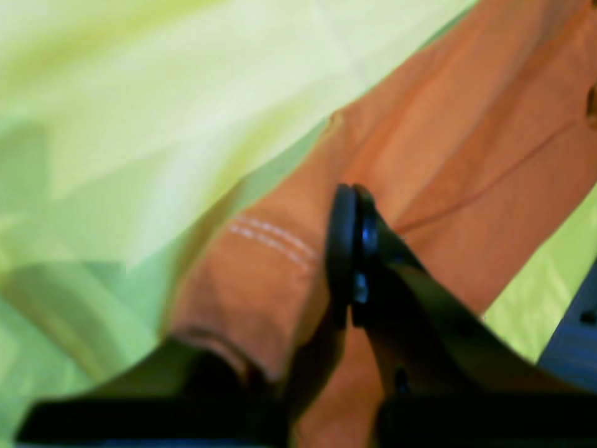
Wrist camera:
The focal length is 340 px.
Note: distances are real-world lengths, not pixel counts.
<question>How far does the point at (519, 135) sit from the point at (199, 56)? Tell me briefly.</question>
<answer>Around 27.3 cm.</answer>
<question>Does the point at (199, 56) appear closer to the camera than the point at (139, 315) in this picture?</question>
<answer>no</answer>
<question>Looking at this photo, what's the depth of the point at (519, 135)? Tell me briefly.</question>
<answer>I'd estimate 28.8 cm.</answer>
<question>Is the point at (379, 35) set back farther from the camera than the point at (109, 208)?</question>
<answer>yes</answer>
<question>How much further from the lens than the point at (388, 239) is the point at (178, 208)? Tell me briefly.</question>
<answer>Depth difference is 8.1 cm.</answer>
